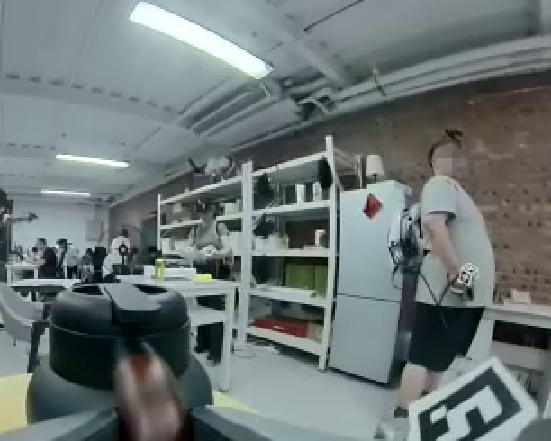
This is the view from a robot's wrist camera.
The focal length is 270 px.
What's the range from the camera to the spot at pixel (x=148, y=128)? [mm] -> 3884
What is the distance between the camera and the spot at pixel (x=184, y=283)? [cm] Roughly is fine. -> 159
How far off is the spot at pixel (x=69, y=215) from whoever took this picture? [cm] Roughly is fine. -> 449
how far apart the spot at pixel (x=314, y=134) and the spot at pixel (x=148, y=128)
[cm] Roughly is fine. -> 238
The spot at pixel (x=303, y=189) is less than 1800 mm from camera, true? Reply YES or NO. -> NO
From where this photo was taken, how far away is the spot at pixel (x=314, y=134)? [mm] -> 3507
